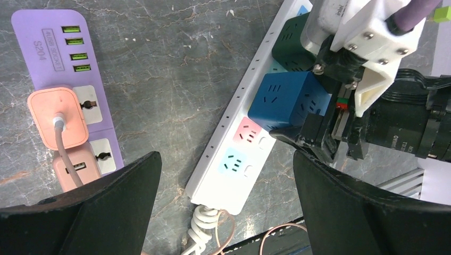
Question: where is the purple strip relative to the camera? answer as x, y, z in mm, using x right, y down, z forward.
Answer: (-141, -56, 185)

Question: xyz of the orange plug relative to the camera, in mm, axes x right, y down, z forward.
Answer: (-114, -7, 152)

